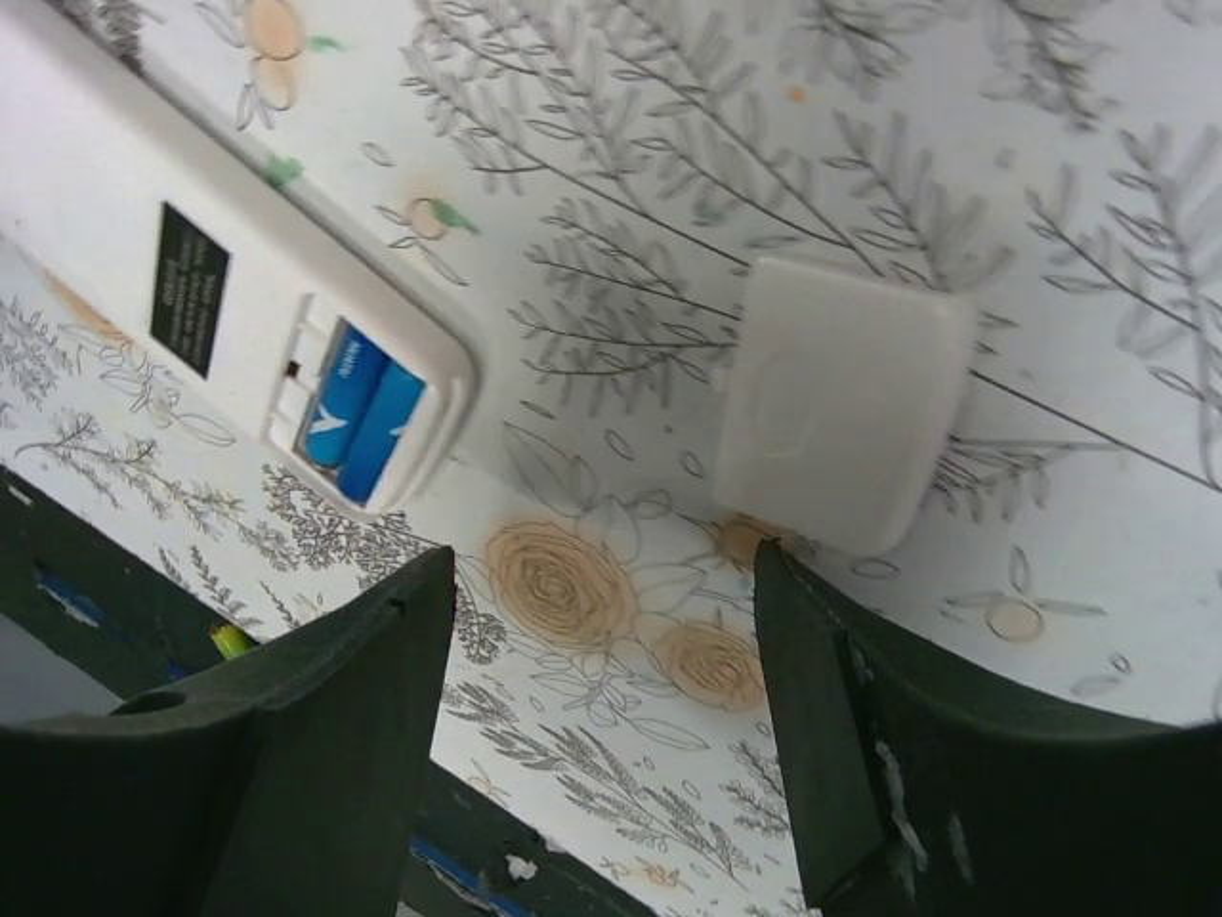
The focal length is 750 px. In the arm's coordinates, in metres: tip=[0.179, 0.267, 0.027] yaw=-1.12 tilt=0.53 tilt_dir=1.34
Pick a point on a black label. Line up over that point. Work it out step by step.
Black label: pixel (193, 266)
Going straight down, the gripper lands at: (634, 523)
Error right in the image: about -0.088 m
Error up in the image: about 0.050 m
Image right, in the arm's axes = (cos(yaw), sin(yaw)) = (cos(-1.12), sin(-1.12)) = (0.436, -0.900)
Image up, in the arm's axes = (-sin(yaw), cos(yaw)) = (0.900, 0.436)
Move = error right * image right + error up * image up = -0.088 * (0.436, -0.900) + 0.050 * (0.900, 0.436) = (0.007, 0.101) m
Goal = tip + move = (0.179, 0.267) + (0.007, 0.101) = (0.186, 0.368) m
Distance to move = sqrt(0.007^2 + 0.101^2) = 0.101 m
Lined up to begin with (within 0.02 m)? 0.101 >= 0.02, so no
